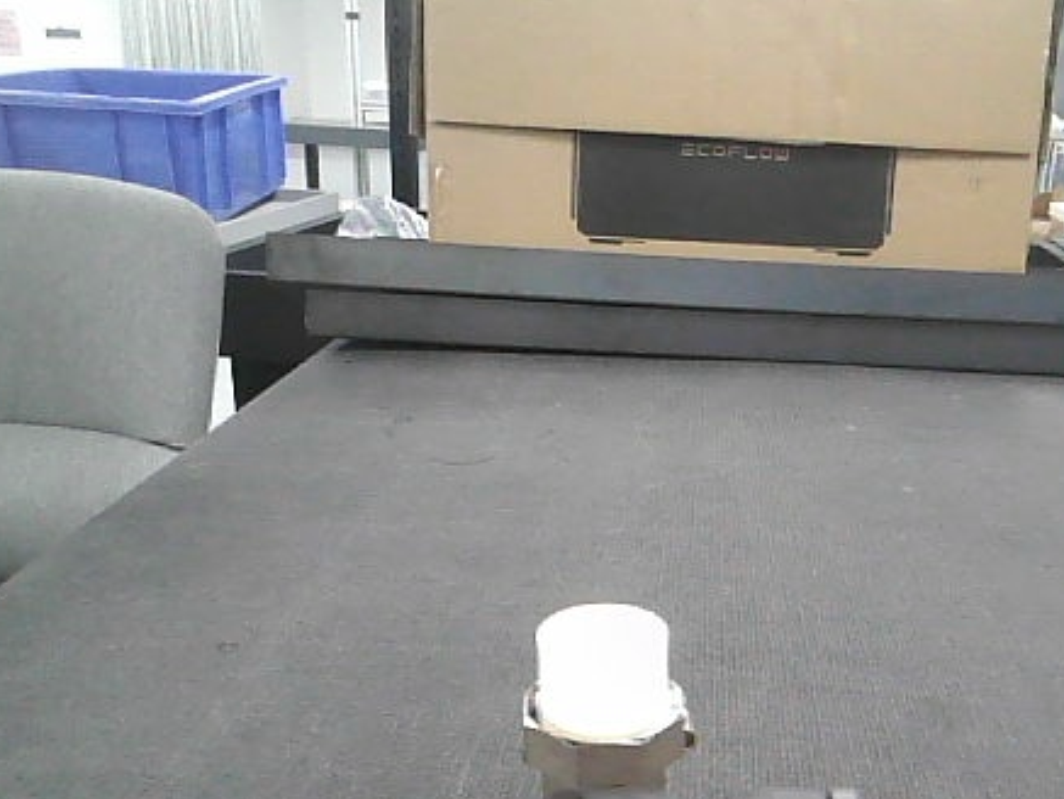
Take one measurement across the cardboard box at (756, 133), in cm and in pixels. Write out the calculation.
Actual span ≈ 46.2 cm
Edges: (427, 133), (1038, 133)
Apparent span = 1038 - 427 = 611 px
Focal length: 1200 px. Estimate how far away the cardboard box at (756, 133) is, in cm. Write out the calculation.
Distance = focal length × actual span / apparent span = 1200 × 46.2 / 611 = 90.7 cm
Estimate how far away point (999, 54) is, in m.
0.890
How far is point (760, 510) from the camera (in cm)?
64.6
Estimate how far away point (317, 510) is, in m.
0.622
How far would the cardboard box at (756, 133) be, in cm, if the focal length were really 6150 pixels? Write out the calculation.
Distance = focal length × actual span / apparent span = 6150 × 46.2 / 611 = 465.0 cm
